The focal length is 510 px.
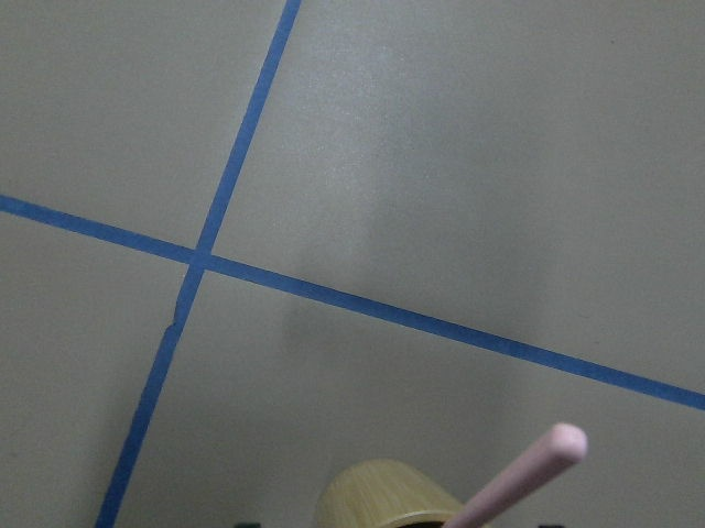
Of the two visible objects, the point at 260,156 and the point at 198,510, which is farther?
the point at 260,156

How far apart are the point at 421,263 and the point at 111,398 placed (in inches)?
8.15

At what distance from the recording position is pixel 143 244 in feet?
1.06

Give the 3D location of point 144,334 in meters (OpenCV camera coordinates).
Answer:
(-0.128, 0.044, 0.311)

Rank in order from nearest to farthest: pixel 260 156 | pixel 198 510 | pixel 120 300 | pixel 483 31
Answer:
pixel 198 510
pixel 120 300
pixel 260 156
pixel 483 31

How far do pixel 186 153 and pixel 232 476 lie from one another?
20.6 centimetres

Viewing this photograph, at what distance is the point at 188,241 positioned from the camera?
1.067 feet

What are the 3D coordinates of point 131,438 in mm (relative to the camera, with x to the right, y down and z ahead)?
(-130, 103, 298)

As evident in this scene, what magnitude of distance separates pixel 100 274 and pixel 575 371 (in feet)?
1.01

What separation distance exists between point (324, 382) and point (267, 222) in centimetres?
10.9

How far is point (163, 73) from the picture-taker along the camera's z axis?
13.69 inches

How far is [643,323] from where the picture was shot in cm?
33.9

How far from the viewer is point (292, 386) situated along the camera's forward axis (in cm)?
31.2

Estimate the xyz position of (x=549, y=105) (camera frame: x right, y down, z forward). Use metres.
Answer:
(0.141, -0.114, 0.367)

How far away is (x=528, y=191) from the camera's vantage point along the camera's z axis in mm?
351

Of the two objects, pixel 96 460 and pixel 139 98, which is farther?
pixel 139 98

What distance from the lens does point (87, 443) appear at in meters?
0.29

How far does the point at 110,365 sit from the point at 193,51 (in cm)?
21.7

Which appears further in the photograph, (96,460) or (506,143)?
(506,143)

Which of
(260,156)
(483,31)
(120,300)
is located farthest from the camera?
(483,31)

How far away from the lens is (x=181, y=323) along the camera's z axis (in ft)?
1.03

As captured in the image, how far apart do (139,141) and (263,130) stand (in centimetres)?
8.2

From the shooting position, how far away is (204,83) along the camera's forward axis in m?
0.35
